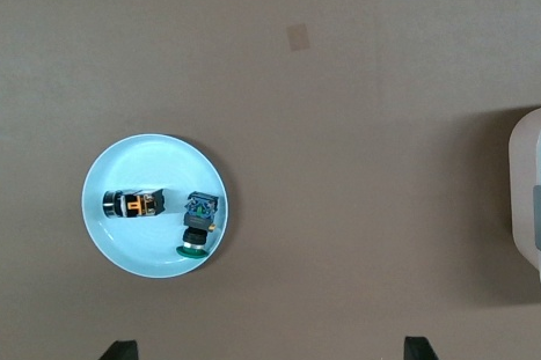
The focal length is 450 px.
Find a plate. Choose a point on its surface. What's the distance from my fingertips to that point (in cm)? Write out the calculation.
Where the fingertips would meet: pixel (274, 347), depth ≈ 16.4 cm
Plate: pixel (145, 161), depth ≈ 56.7 cm
Ahead = object depth - fingertip depth = 56.7 - 16.4 = 40.3 cm
Right of the fingertips ≈ -18.9 cm
Down from the fingertips ≈ -8.3 cm
Distance = √(ahead² + right² + down²) = √(40.3² + (-18.9)² + (-8.3)²) = 45.3 cm
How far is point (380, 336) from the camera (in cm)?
59.5
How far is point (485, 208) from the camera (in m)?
0.566
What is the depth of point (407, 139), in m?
0.556
